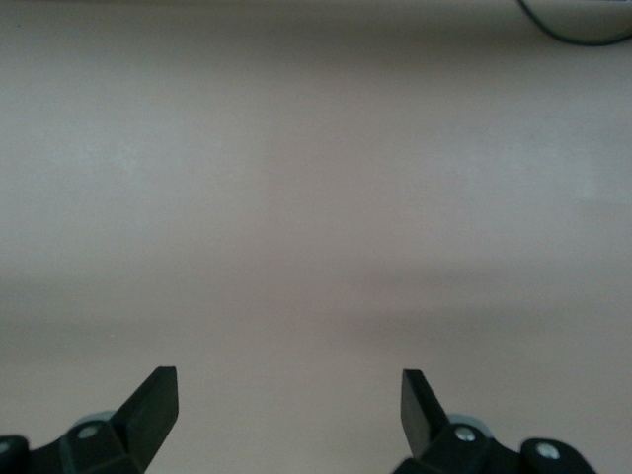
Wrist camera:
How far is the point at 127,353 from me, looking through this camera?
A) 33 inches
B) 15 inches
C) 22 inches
C
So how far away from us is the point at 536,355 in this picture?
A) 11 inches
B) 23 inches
B
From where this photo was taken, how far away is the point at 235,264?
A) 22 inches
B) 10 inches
A
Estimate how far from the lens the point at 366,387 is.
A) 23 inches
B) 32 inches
A
